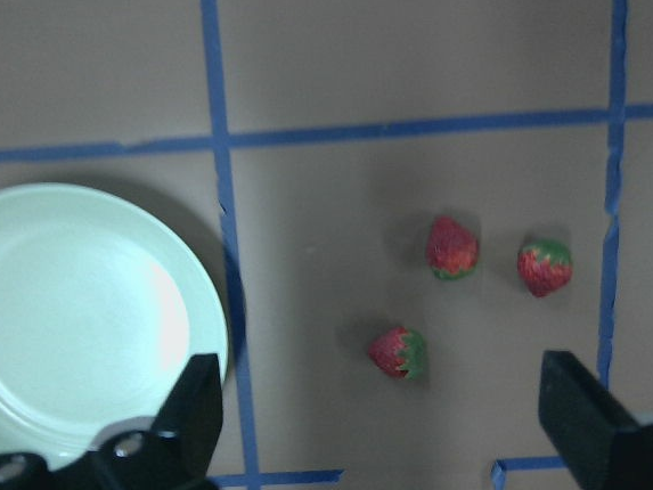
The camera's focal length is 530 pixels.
The extra depth of the surface at (478, 113) over the surface at (202, 414) is 0.185 m.
